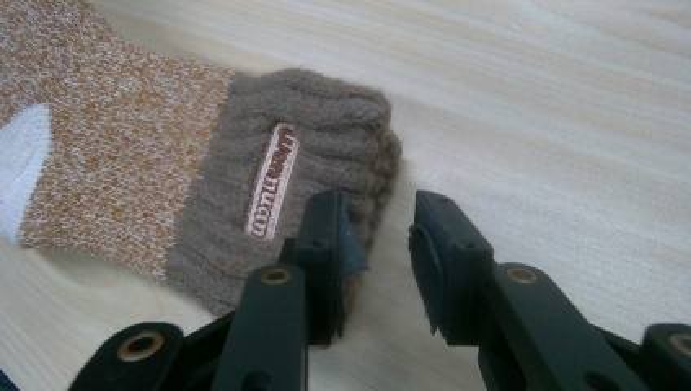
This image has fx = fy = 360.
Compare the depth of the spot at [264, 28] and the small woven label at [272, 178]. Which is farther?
the spot at [264, 28]
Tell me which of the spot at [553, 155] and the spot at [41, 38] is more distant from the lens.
the spot at [41, 38]
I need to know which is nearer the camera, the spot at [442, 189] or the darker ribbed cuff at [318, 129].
the darker ribbed cuff at [318, 129]
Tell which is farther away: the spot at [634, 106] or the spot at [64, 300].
the spot at [64, 300]
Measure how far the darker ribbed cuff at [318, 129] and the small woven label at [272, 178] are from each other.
approximately 0.022 meters
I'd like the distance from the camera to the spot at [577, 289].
approximately 0.122 meters
